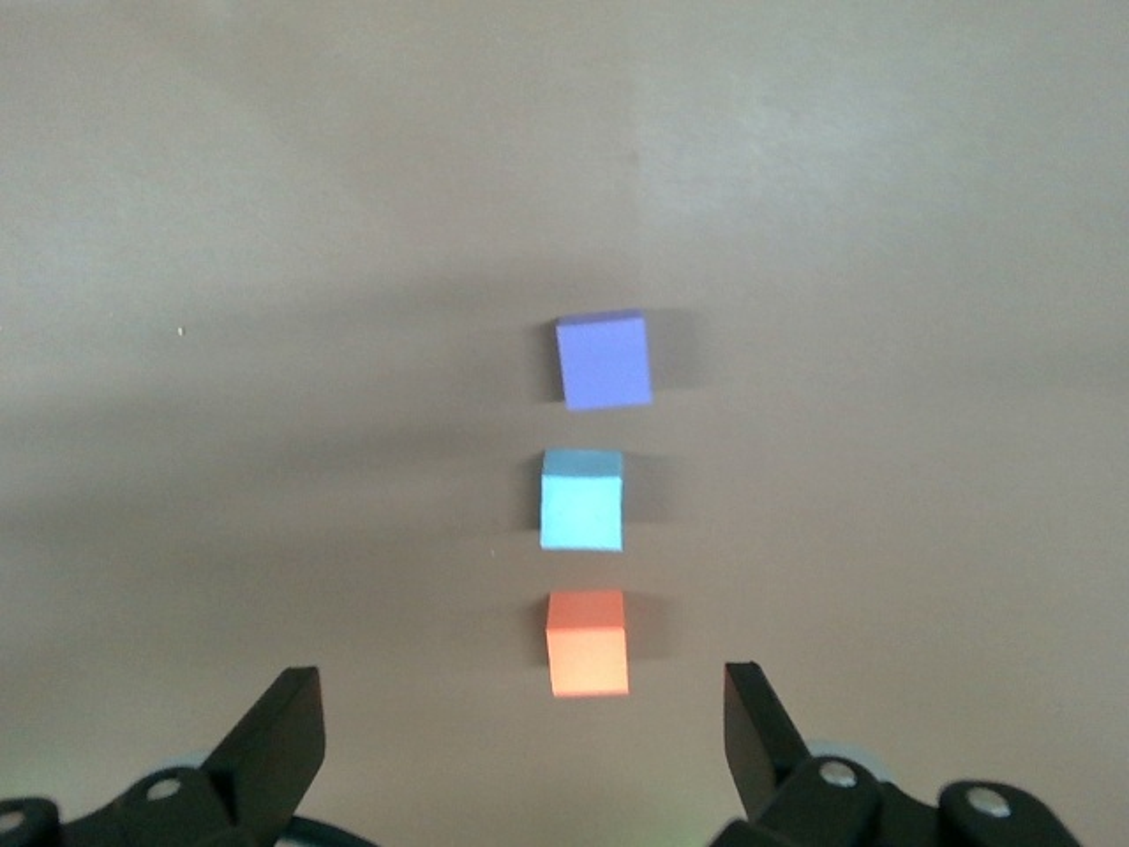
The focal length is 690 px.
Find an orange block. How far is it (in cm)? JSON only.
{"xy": [586, 634], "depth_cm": 54.5}
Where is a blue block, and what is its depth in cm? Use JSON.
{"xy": [605, 371], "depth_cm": 48.4}
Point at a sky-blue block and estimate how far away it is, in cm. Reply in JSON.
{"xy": [583, 480], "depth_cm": 50.3}
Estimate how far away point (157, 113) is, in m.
0.494
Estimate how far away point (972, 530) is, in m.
0.556
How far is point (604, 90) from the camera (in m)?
0.473
